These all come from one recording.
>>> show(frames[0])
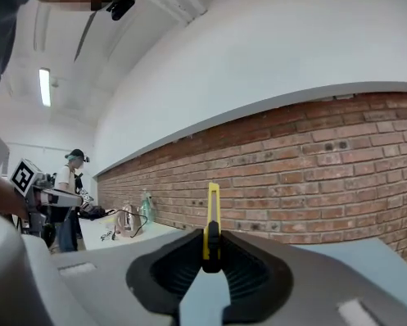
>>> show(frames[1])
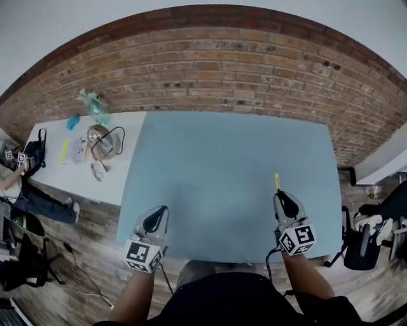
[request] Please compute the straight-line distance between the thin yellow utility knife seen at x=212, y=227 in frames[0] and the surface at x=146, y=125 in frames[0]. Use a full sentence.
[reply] As the crow flies, the thin yellow utility knife seen at x=212, y=227 in frames[0] to the surface at x=146, y=125 in frames[0] is 1070 mm.
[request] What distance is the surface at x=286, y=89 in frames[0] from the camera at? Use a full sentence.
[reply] The surface at x=286, y=89 in frames[0] sits 402 mm from the camera.
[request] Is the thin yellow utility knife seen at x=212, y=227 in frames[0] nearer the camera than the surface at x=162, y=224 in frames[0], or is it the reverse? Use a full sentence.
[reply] Between the thin yellow utility knife seen at x=212, y=227 in frames[0] and the surface at x=162, y=224 in frames[0], the lens is nearest to the thin yellow utility knife seen at x=212, y=227 in frames[0].
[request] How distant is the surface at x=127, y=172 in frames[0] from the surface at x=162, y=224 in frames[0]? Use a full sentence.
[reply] A string stretched from the surface at x=162, y=224 in frames[0] to the surface at x=127, y=172 in frames[0] would measure 914 mm.
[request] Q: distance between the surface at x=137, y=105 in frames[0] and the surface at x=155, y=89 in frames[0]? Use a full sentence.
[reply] The 3D distance between the surface at x=137, y=105 in frames[0] and the surface at x=155, y=89 in frames[0] comes to 348 mm.
